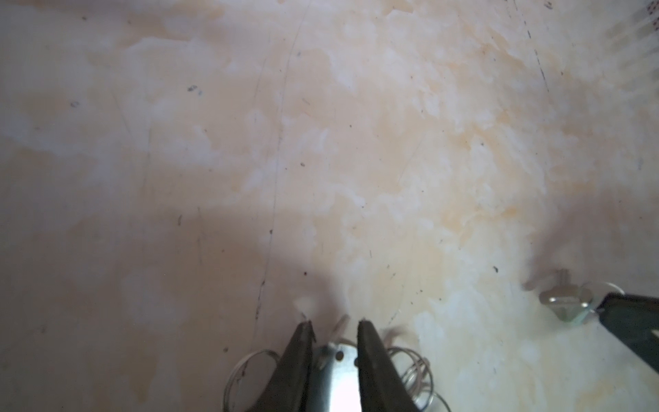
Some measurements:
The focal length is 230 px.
**the camera and the point at 209,136 less than 7 centimeters apart?**
No.

**Camera distance of the point at 107,218? Use centimetres.**
The depth is 8.6 centimeters.

**Please report the distance between the lens and the point at 541,183. Use centimetres.**
It's 18.4 centimeters away.

**what is distance of the point at 64,135 to the camera
Use centimetres.**
Looks like 8.7 centimeters.

**I'd like the distance from the camera to the point at 588,276. Use centimetres.**
It's 18.4 centimeters away.

**Give the depth of the point at 565,39 relative to the camera. Use centimetres.**
Maybe 24.8 centimeters.

